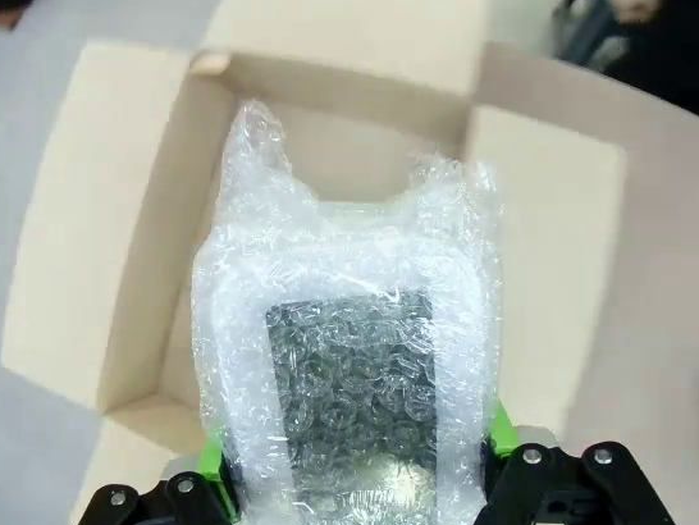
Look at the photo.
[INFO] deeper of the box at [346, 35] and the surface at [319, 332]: the box at [346, 35]
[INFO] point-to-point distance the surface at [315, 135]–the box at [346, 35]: 125 mm
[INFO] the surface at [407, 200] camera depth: 112 mm
